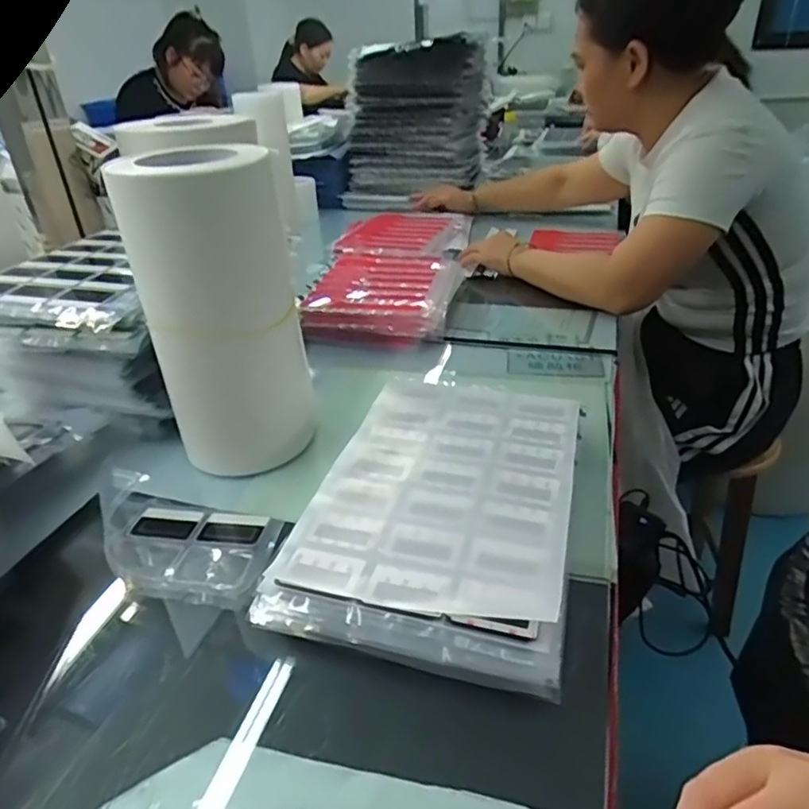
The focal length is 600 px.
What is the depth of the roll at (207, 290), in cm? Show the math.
Opposite edges: (182, 146), (251, 475)
Real size ≈ 30.3 cm
Size in the image = √((251 - 182)² + (475 - 146)²) = 336 px
Distance from the camera = focal length × real size / size in the image = 600 × 30.3 / 336 = 54.1 cm
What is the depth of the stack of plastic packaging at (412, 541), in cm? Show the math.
Opposite edges: (249, 607), (565, 607)
Real size ≈ 26.5 cm
Size in the image = 565 - 249 = 316 px
Distance from the camera = focal length × real size / size in the image = 600 × 26.5 / 316 = 50.3 cm
